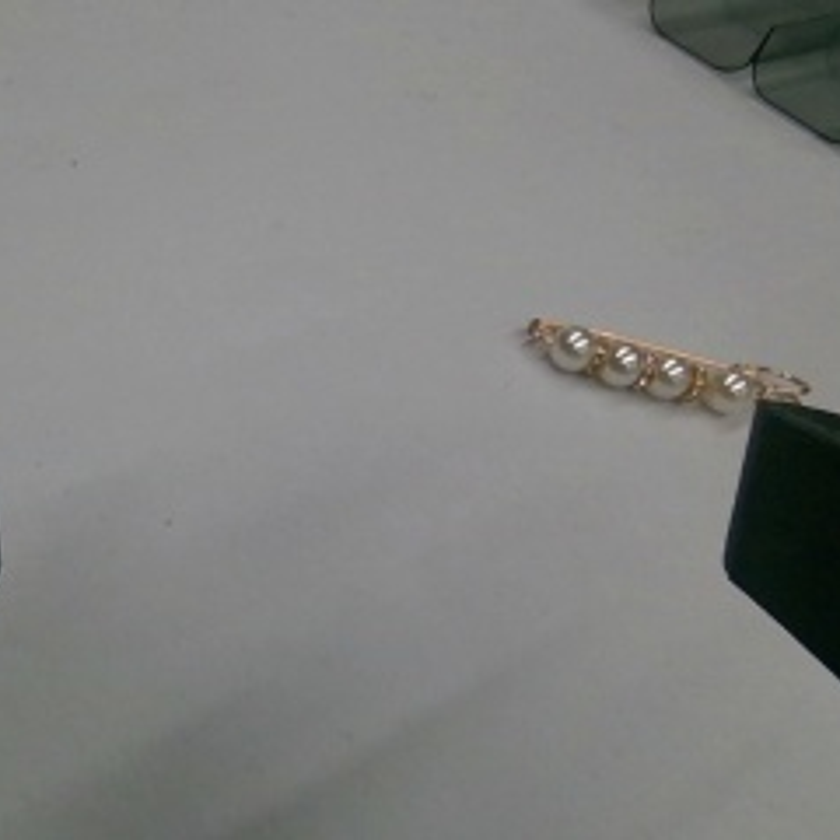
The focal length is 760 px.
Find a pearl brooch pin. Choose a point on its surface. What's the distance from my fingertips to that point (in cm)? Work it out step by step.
Where the fingertips would meet: pixel (379, 434), depth ≈ 11.2 cm
Pearl brooch pin: pixel (680, 376), depth ≈ 19.9 cm
Forward = object depth − fingertip depth = 19.9 − 11.2 = 8.7 cm
Right of the fingertips ≈ 8.7 cm
Down from the fingertips ≈ -1.4 cm
Straight-line distance = √(forward² + right² + down²) = √(8.7² + 8.7² + (-1.4)²) = 12.4 cm
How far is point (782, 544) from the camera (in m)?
0.09
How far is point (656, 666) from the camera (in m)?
0.15
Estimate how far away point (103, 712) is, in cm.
12.6
